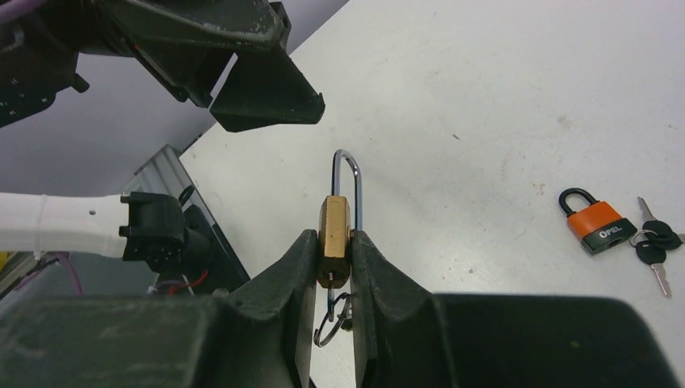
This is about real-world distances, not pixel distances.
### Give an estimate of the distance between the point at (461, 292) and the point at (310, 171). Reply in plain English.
roughly 0.282 metres

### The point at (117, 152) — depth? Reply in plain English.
Depth: 0.661 metres.

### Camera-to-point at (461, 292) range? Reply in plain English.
Around 0.393 metres.

